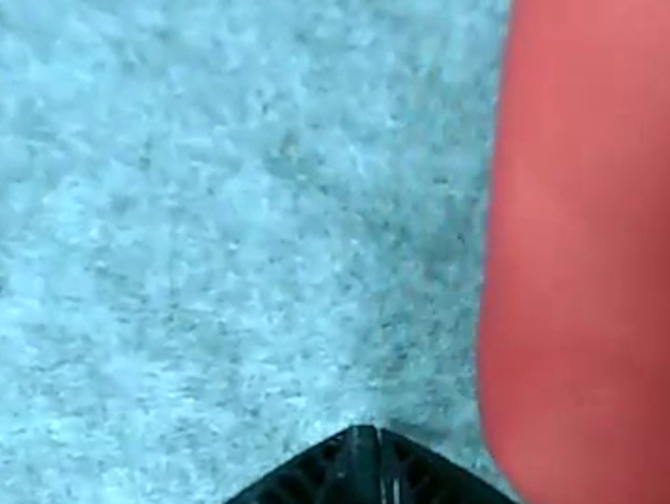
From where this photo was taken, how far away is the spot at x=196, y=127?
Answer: 0.115 meters
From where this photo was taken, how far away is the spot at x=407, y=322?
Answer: 0.122 meters
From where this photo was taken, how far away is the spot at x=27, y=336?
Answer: 0.129 meters
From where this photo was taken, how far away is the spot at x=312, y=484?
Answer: 0.115 meters
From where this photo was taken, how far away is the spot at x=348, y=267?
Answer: 0.120 meters
